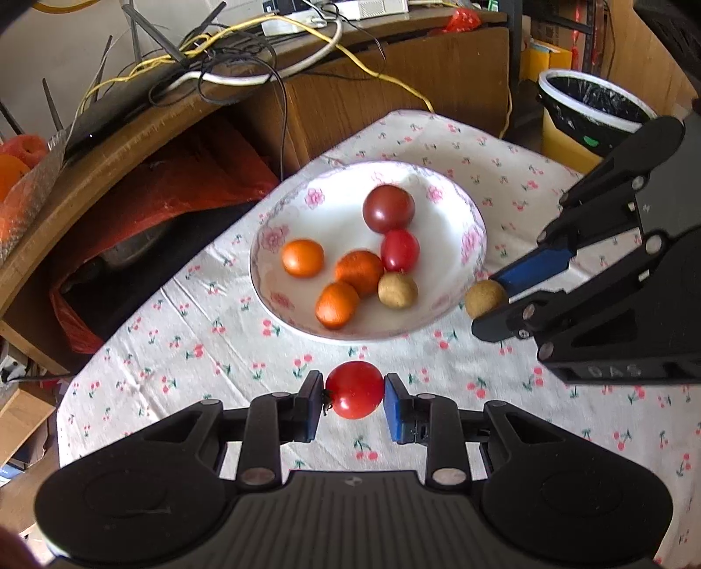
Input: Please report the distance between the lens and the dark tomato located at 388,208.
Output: Maybe 23.5 centimeters.
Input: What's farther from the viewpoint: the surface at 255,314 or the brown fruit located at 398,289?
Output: I'd go with the surface at 255,314.
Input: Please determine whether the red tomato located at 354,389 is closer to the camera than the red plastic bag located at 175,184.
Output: Yep.
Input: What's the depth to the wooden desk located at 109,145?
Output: Depth: 21.7 centimeters.
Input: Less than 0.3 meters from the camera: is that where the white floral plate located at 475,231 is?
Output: Yep.
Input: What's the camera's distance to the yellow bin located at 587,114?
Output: 34.0 centimeters, roughly.
